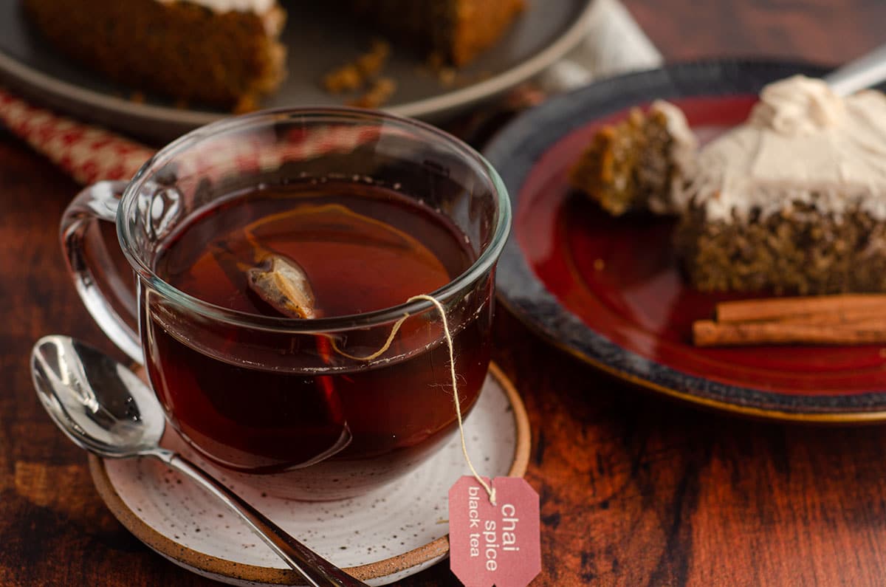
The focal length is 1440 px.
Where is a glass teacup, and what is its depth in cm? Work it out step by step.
Location: (295, 363)
Edges: (65, 215), (486, 367)
Apparent span = √((486 − 65)² + (367 − 215)²) = 448 px
Real span ≈ 11.5 cm
Distance = focal length × real span / apparent span = 1440 × 11.5 / 448 = 37.0 cm
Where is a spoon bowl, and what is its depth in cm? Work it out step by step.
Location: (94, 398)
Edges: (35, 348), (155, 446)
Apparent span = √((155 − 35)² + (446 − 348)²) = 155 px
Real span ≈ 4.5 cm
Distance = focal length × real span / apparent span = 1440 × 4.5 / 155 = 41.8 cm
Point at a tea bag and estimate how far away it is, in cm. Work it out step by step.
Location: (283, 286)
Edges: (256, 256), (315, 316)
Apparent span = √((315 − 256)² + (316 − 256)²) = 84 px
Real span ≈ 2.1 cm
Distance = focal length × real span / apparent span = 1440 × 2.1 / 84 = 36.0 cm
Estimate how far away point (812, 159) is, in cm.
50.8
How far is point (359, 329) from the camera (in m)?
0.340
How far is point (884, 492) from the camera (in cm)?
42.1
